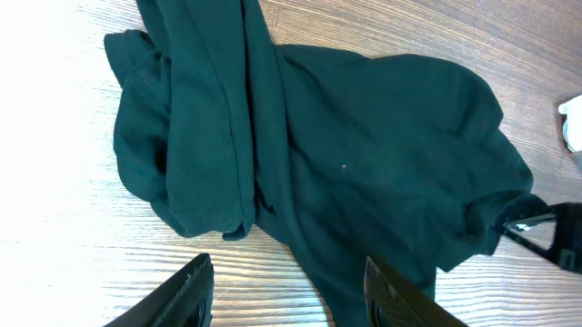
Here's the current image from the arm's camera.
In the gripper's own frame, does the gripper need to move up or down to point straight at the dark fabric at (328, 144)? down
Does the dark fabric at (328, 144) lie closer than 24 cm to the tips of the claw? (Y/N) Y
